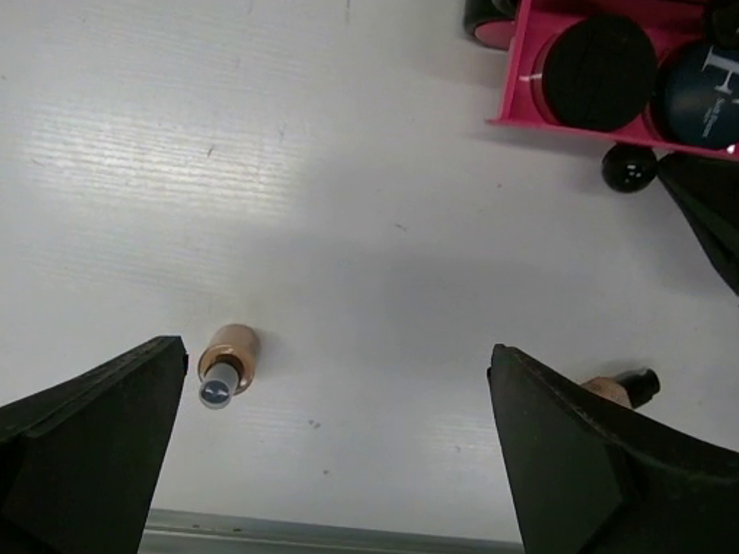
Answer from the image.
How wide should I open the fingers to get around the black compact at 599,70, in cm? Roughly is fine. Write numbers in words.
Answer:
six centimetres
Which is nearer to us in this shot, the metal rail at 328,553 or the blue-lidded compact at 713,93?
Answer:
the blue-lidded compact
How much distance separates the camera from the black compact at 599,70, in cm? Roughly is fine. Write numbers in words.
Answer:
thirty-one centimetres
